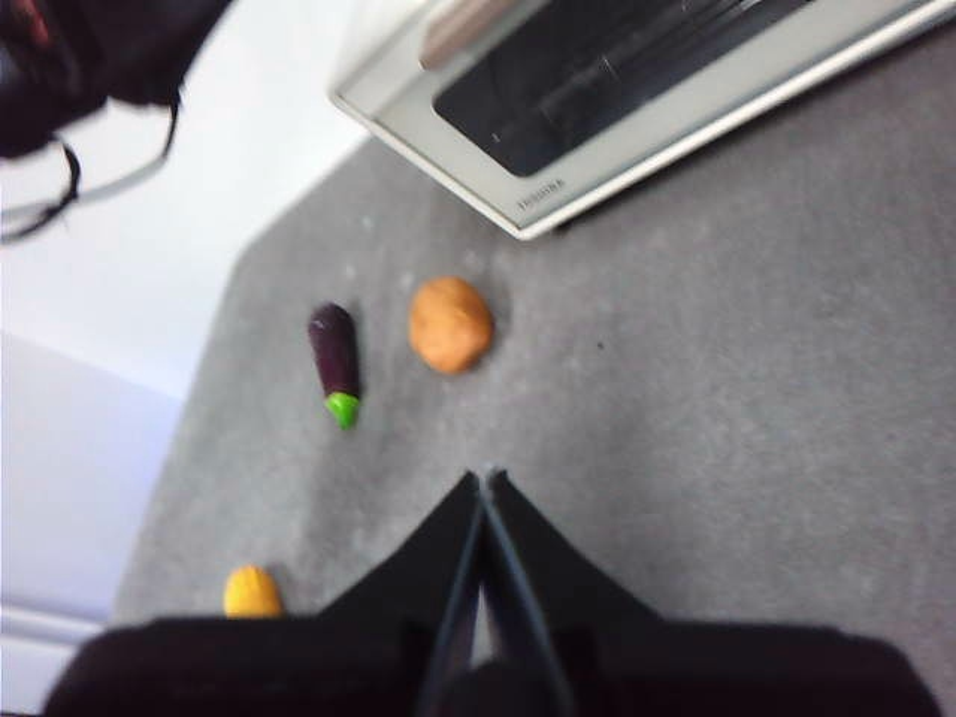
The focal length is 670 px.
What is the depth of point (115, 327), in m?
1.373
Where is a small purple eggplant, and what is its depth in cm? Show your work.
Pixel: (336, 360)
Opposite edges: (317, 367), (359, 363)
Size in pixels = √((359 − 317)² + (367 − 363)²) = 42 px
Real size ≈ 3.9 cm
Depth = focal length × real size ÷ size in pixels = 670 × 3.9 ÷ 42 = 62.2 cm
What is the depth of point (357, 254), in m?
0.775
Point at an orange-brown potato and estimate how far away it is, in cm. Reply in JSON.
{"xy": [451, 323], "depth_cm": 49.1}
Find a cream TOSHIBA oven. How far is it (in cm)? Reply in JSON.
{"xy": [628, 90], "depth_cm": 38.7}
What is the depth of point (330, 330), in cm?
66.7
